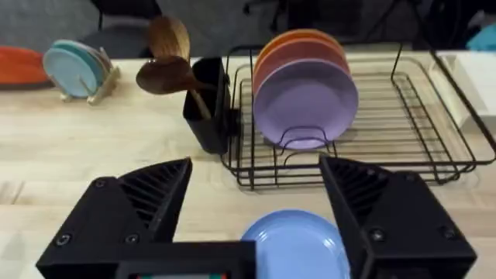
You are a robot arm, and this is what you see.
| the lilac plate - width | 17.4 cm |
| the rack z distance from camera | 53.5 cm |
| estimated depth of the lilac plate | 49.3 cm |
